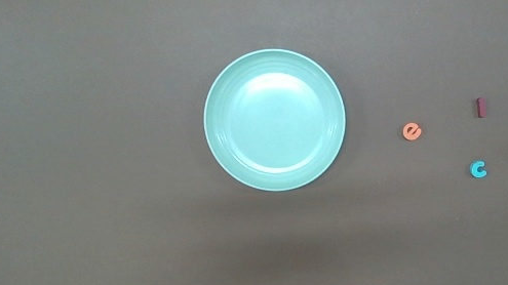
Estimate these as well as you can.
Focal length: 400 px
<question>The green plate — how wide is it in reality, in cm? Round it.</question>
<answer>20 cm</answer>
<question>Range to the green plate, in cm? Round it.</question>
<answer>57 cm</answer>
